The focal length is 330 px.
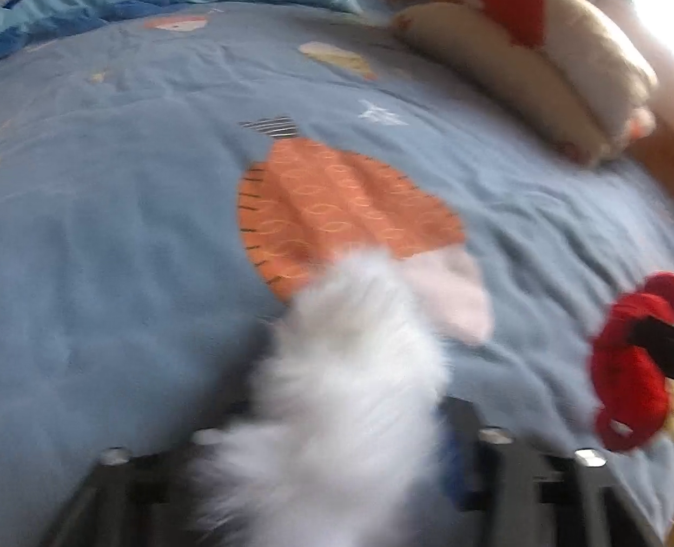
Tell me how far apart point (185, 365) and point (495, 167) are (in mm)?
314

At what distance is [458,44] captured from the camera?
516 mm

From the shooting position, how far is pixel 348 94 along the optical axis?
0.319m

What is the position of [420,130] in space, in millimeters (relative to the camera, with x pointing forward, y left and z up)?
(297, -79, 141)

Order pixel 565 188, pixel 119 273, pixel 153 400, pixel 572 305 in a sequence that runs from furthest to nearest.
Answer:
pixel 565 188
pixel 572 305
pixel 119 273
pixel 153 400

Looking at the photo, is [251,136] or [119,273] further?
[251,136]

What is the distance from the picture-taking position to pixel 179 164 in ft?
0.614

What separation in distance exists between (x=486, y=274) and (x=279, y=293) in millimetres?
122

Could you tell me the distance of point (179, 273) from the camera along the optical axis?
0.461 feet

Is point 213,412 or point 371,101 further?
point 371,101

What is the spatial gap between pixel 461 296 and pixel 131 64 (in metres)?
0.447

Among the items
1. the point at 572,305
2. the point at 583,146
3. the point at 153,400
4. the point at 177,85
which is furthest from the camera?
the point at 583,146

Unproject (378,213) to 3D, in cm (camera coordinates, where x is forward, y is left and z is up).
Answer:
(19.7, -2.5, 3.6)

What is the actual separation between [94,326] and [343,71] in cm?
41.9

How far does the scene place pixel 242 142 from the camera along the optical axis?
0.698ft

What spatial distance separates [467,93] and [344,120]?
0.347 meters

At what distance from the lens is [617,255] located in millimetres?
254

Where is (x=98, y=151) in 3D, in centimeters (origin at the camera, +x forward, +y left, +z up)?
(18.2, 17.2, 9.0)

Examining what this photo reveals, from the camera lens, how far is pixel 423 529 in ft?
0.295

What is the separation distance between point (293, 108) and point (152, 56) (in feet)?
0.841

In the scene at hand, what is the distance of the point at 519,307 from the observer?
0.584ft

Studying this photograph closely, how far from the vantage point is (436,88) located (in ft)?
1.452

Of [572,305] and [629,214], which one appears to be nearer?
[572,305]
